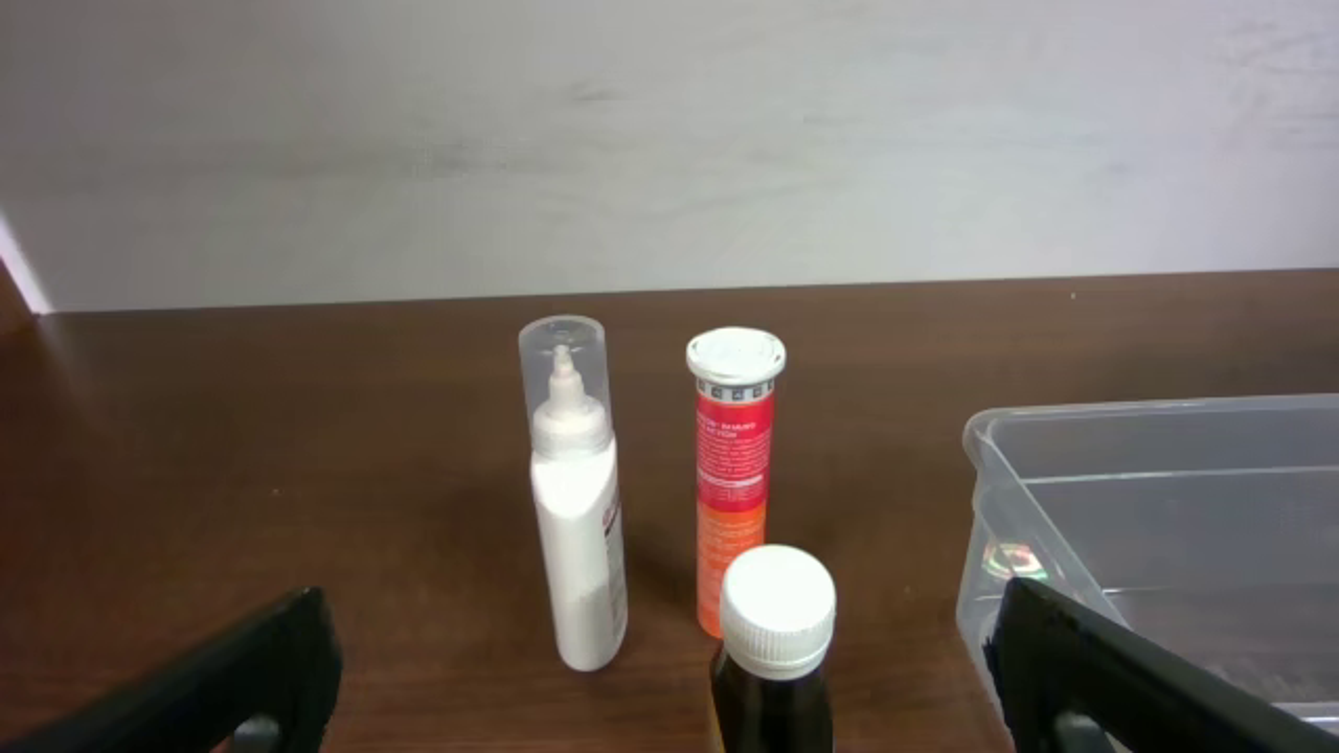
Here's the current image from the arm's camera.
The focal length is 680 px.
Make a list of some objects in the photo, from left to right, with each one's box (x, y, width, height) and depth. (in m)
- white bottle with clear cap: [519, 316, 109, 355], 0.242 m
- red tube with white cap: [686, 326, 101, 312], 0.231 m
- dark bottle with white cap: [711, 546, 124, 207], 0.173 m
- clear plastic container: [956, 395, 383, 337], 0.292 m

